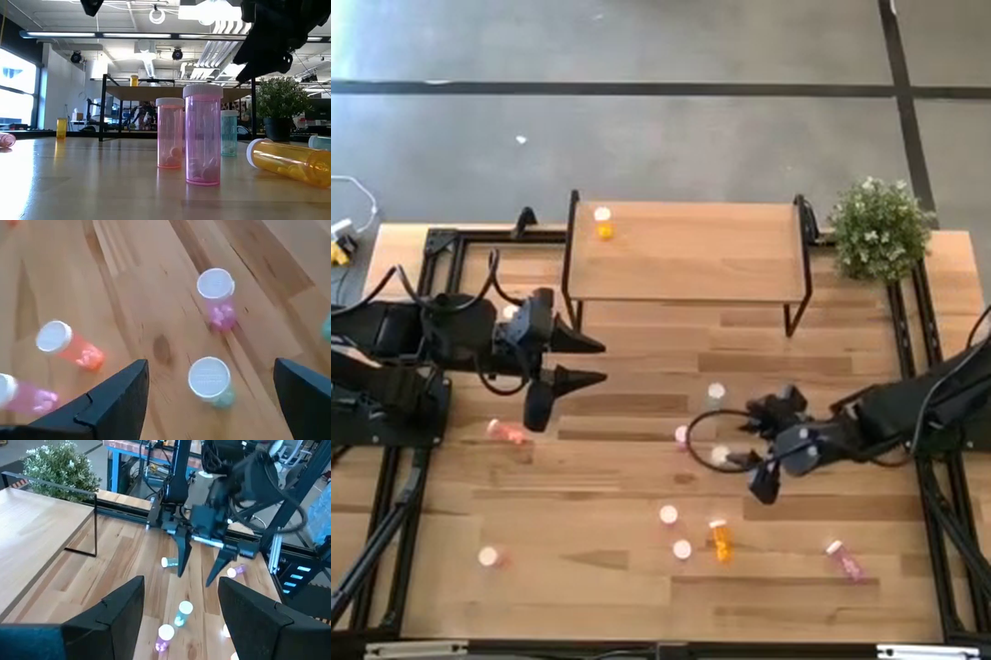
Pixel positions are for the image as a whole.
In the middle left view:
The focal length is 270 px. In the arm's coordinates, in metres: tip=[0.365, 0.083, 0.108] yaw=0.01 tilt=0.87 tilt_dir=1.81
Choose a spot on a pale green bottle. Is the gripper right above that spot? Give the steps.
Pale green bottle: pixel (209, 379)
Spot straight below the gripper: (242, 413)
Error right in the picture ≈ -0.014 m
Error up in the picture ≈ 0.012 m
Picture right, in the arm's axes = (cos(yaw), sin(yaw)) = (cos(0.01), sin(0.01)) = (1.000, 0.010)
Picture up, in the arm's axes = (-sin(yaw), cos(yaw)) = (-0.010, 1.000)
Move = error right · picture right + error up · picture up = -0.014 · (1.000, 0.010) + 0.012 · (-0.010, 1.000) = (-0.014, 0.012) m
Target = tip + move = (0.365, 0.083) + (-0.014, 0.012) = (0.351, 0.095) m
Distance to move = √((-0.014)² + 0.012²) = 0.018 m
Lined up (within 0.02 m)? 0.018 < 0.02, so yes
